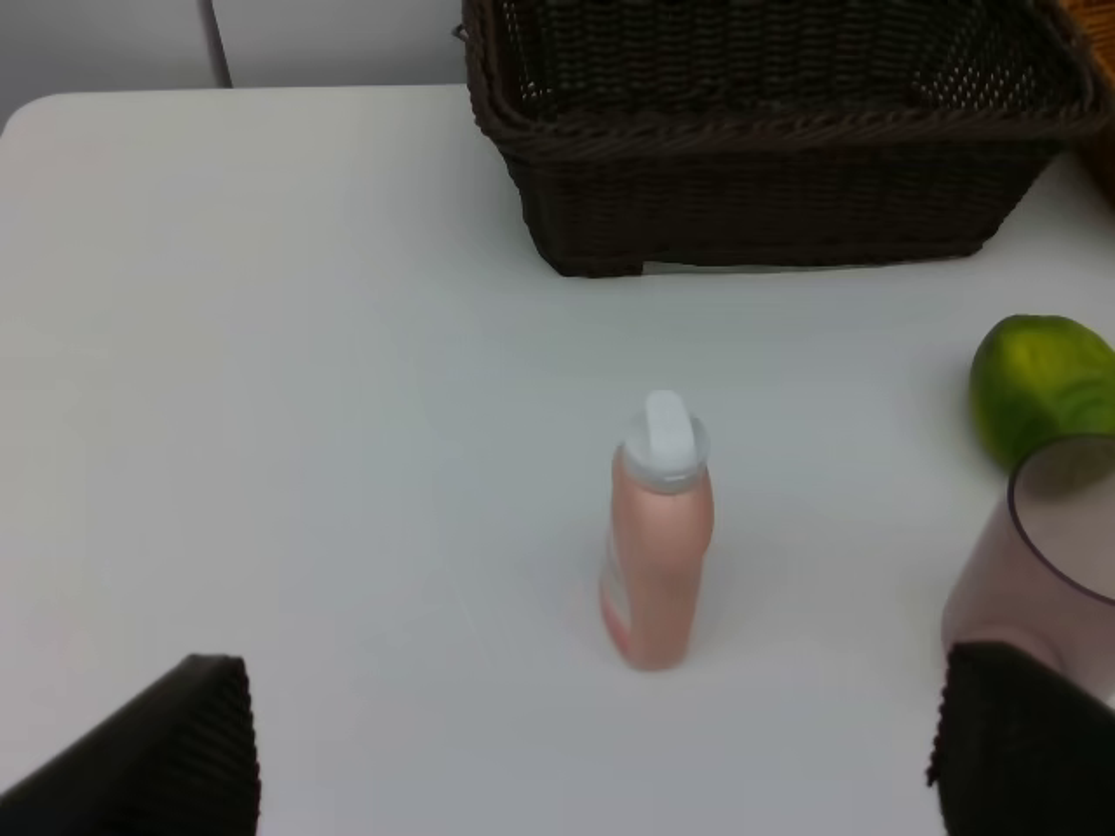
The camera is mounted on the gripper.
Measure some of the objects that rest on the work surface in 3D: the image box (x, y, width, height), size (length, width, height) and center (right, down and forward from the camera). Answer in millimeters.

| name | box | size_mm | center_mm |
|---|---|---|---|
| pink bottle | [601, 392, 113, 279] | [43, 30, 112] | [33, 46, 370] |

